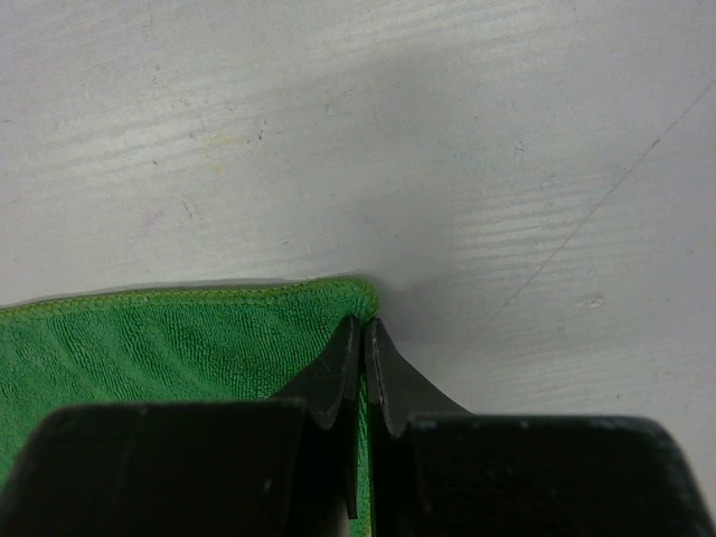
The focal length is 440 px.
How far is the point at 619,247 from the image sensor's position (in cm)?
13.4

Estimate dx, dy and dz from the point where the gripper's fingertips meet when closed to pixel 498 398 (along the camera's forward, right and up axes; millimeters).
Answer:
(9, 49, -27)

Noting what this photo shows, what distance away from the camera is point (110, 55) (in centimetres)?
12.6

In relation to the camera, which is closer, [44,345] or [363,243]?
[363,243]

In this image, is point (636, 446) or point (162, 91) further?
point (162, 91)

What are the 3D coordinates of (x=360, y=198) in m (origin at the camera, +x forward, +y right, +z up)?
(0.135, -0.002, 0.024)

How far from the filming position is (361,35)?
0.118 m

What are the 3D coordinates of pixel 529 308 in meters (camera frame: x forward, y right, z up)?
(0.144, 0.053, -0.011)

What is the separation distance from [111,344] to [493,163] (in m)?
0.146

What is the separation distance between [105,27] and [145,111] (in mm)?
24

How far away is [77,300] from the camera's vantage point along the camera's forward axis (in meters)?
0.156

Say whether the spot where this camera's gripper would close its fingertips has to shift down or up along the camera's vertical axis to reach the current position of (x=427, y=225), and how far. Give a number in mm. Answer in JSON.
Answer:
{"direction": "up", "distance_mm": 33}

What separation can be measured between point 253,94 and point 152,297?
77 millimetres

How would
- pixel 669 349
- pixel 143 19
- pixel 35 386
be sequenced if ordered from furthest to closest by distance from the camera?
pixel 35 386, pixel 669 349, pixel 143 19

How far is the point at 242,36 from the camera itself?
12.1 cm

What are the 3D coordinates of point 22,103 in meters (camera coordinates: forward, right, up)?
(0.133, -0.105, 0.053)

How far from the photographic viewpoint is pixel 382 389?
86mm

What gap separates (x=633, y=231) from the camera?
132 mm

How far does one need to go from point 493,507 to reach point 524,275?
11.9 cm

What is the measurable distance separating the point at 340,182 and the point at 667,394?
0.439ft

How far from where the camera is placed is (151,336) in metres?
0.157

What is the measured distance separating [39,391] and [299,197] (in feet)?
0.432

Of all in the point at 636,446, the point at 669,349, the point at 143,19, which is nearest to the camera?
the point at 636,446

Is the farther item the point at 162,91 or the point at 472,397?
the point at 472,397

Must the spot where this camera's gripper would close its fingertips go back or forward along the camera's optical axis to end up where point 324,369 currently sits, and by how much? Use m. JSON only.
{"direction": "back", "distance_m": 0.051}

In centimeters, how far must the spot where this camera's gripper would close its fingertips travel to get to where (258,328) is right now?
3.6

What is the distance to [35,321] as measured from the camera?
0.159 metres
